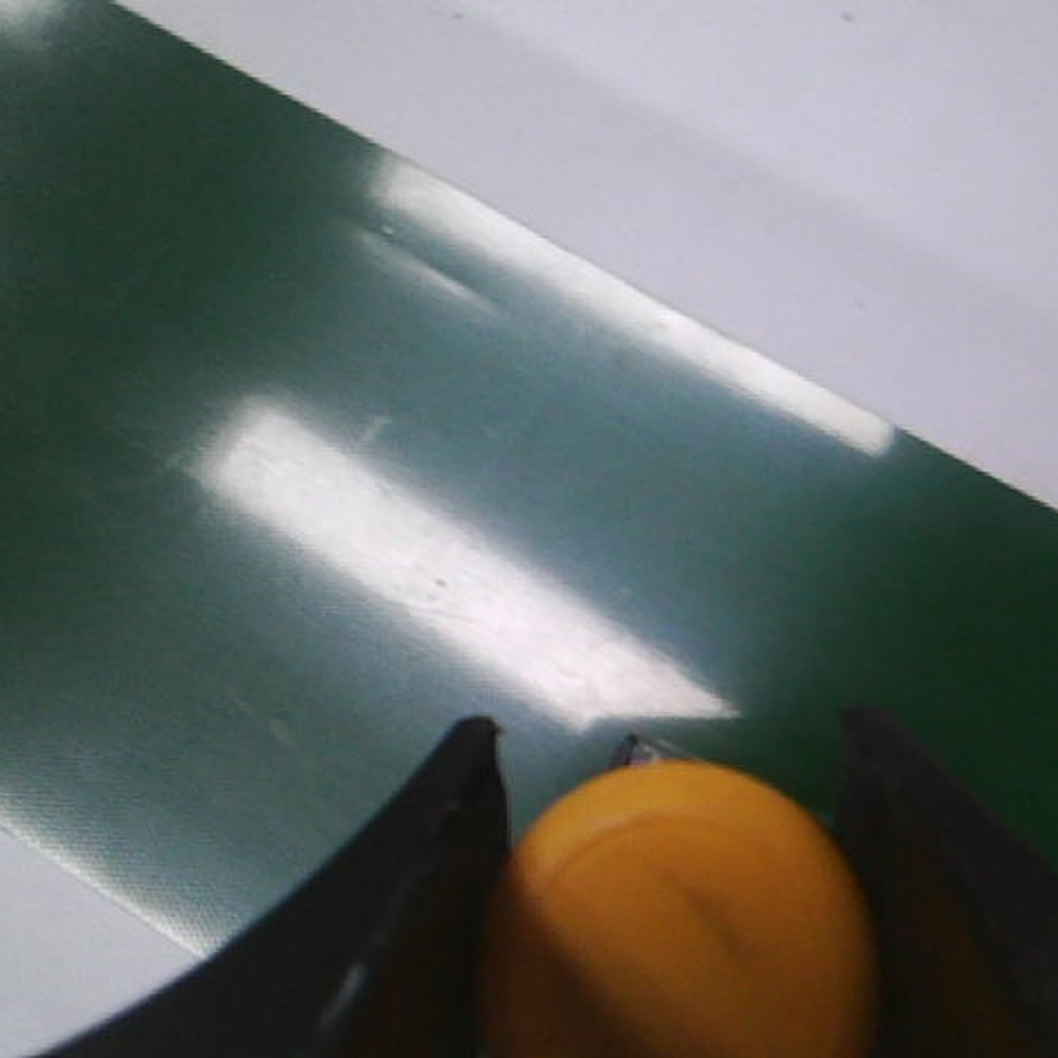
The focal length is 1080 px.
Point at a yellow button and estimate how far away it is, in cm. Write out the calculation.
Position in the image: (679, 913)
Edge pixels: (494, 901), (862, 901)
Size in the image = 862 − 494 = 368 px
Real size ≈ 3.3 cm
Depth = focal length × real size / size in the image = 1080 × 3.3 / 368 = 9.7 cm
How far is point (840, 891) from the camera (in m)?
0.098
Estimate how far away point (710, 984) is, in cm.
9.2
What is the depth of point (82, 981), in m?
0.260
